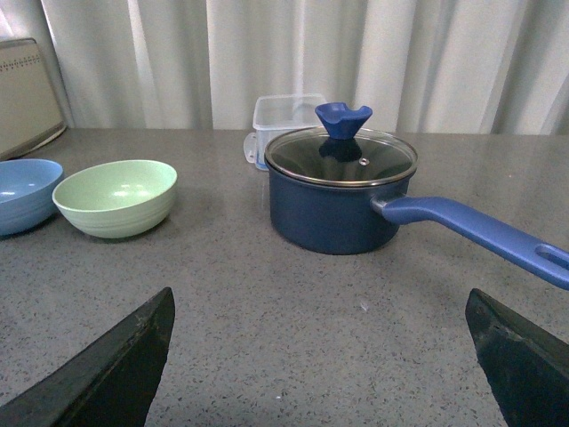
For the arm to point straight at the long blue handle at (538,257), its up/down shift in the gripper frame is 0.068 m down.
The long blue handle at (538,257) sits 0.205 m from the gripper's fingertips.
